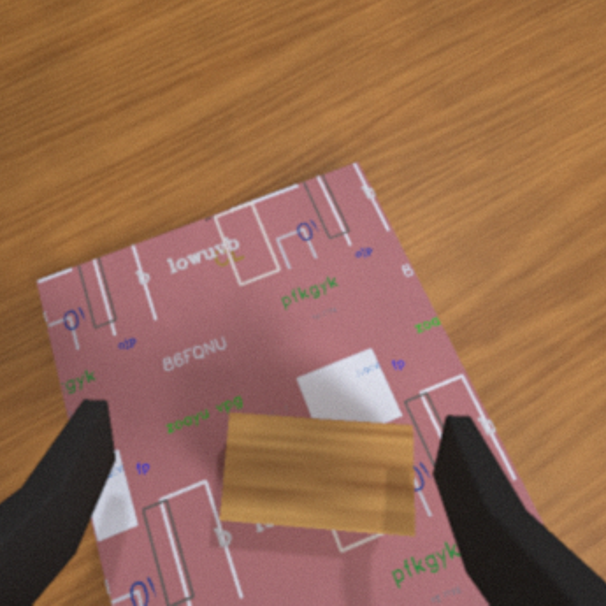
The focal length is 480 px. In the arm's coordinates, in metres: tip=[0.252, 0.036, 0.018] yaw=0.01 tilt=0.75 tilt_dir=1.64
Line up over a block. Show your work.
Block: pixel (320, 473)
Spot straight below the gripper: (280, 436)
Gap right in the picture ≈ 0.012 m
Gap up in the picture ≈ -0.010 m
Picture right, in the arm's axes = (cos(yaw), sin(yaw)) = (cos(0.01), sin(0.01)) = (1.000, 0.010)
Picture up, in the arm's axes = (-sin(yaw), cos(yaw)) = (-0.010, 1.000)
Move = gap right · picture right + gap up · picture up = 0.012 · (1.000, 0.010) + (-0.010) · (-0.010, 1.000) = (0.012, -0.010) m
Goal = tip + move = (0.252, 0.036) + (0.012, -0.010) = (0.264, 0.026) m
Length of the move = √(0.012² + (-0.010)²) = 0.016 m
Lined up to begin with (within 0.02 m)? 0.016 < 0.02, so yes
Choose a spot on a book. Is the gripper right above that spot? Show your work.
Book: pixel (262, 343)
Spot straight below the gripper: (280, 436)
Gap right in the picture ≈ -0.011 m
Gap up in the picture ≈ 0.036 m
Picture right, in the arm's axes = (cos(yaw), sin(yaw)) = (cos(0.01), sin(0.01)) = (1.000, 0.010)
Picture up, in the arm's axes = (-sin(yaw), cos(yaw)) = (-0.010, 1.000)
Move = gap right · picture right + gap up · picture up = -0.011 · (1.000, 0.010) + 0.036 · (-0.010, 1.000) = (-0.011, 0.036) m
Goal = tip + move = (0.252, 0.036) + (-0.011, 0.036) = (0.241, 0.072) m
Length of the move = √((-0.011)² + 0.036²) = 0.038 m
Lined up (within 0.02 m)? 0.038 ≥ 0.02, so no
